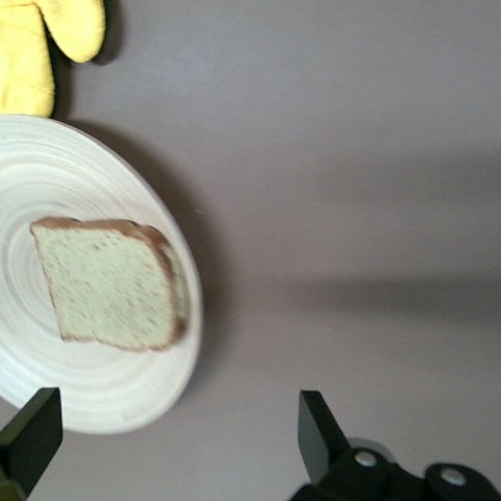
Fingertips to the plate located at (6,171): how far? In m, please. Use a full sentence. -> Measured at the fingertips, my distance to the plate located at (6,171) is 0.271 m.
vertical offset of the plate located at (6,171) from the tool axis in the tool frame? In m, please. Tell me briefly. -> It's 0.107 m up.
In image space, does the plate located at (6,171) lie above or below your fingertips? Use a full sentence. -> In the image, the plate located at (6,171) is above the fingertips.
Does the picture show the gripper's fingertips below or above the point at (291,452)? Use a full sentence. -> The gripper's fingertips appear above the point at (291,452) in the picture.
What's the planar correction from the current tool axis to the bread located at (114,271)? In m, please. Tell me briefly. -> It's 0.062 m left and 0.027 m up.
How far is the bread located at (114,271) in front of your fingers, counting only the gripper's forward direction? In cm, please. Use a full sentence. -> The along-axis distance from the fingertips to the bread located at (114,271) works out to 15.3 cm.
